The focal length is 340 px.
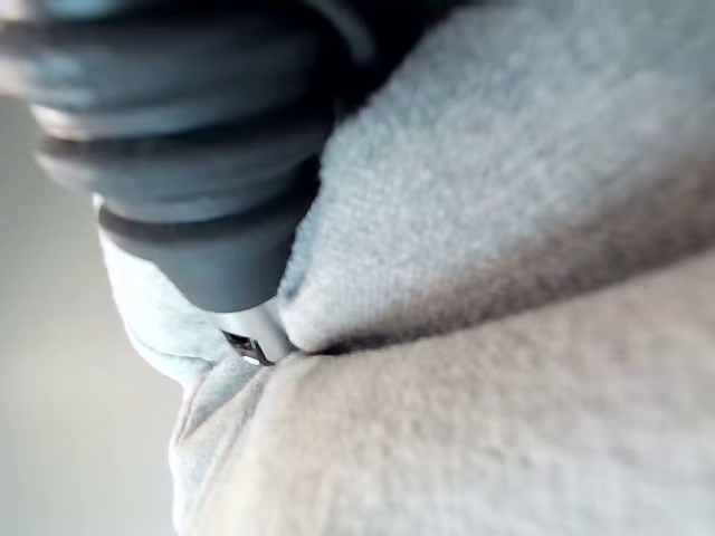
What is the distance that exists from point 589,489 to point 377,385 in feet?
0.105

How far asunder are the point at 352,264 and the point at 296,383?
0.031m

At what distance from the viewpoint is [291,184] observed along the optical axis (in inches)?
2.57

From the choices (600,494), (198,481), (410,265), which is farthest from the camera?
(198,481)

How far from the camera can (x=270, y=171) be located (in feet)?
0.194

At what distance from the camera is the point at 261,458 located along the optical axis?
71mm

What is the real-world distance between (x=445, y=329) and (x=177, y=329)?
0.094 meters

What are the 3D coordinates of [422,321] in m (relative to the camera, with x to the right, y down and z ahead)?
(0.014, 0.008, 0.064)

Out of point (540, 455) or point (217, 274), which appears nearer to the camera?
point (540, 455)

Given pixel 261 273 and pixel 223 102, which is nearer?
pixel 223 102

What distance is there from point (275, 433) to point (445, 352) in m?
0.041

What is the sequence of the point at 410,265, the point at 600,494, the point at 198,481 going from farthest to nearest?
the point at 198,481
the point at 410,265
the point at 600,494

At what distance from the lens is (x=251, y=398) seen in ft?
0.316

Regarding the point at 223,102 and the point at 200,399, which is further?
the point at 200,399

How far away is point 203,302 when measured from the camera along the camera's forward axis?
0.259ft

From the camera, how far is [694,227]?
0.133 feet

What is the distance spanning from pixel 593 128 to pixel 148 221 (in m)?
0.073

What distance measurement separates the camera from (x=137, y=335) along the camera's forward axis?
0.391ft

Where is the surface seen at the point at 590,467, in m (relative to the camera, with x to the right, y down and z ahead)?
(0.027, 0.021, 0.037)

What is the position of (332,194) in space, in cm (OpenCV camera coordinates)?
(-0.3, -1.7, 6.6)

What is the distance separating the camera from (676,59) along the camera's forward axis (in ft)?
0.118

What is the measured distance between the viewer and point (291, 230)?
0.069 m

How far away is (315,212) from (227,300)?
0.030m
